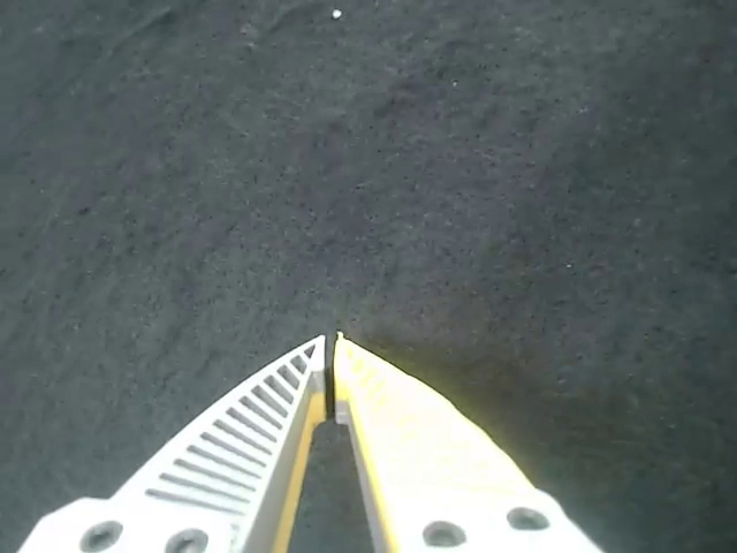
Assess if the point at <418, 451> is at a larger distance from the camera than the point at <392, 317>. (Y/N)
N

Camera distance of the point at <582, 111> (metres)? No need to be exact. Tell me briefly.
About 0.13 m from the camera.

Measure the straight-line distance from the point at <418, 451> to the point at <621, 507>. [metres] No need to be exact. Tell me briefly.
Somewhere around 0.07 m.

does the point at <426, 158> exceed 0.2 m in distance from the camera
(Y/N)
N

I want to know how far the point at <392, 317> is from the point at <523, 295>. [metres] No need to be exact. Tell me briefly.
Roughly 0.03 m in a straight line.

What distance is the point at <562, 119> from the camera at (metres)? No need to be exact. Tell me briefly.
0.13 m from the camera.

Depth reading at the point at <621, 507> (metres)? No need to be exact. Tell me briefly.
Close to 0.12 m.

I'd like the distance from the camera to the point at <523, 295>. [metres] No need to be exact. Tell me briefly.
It's roughly 0.13 m from the lens.

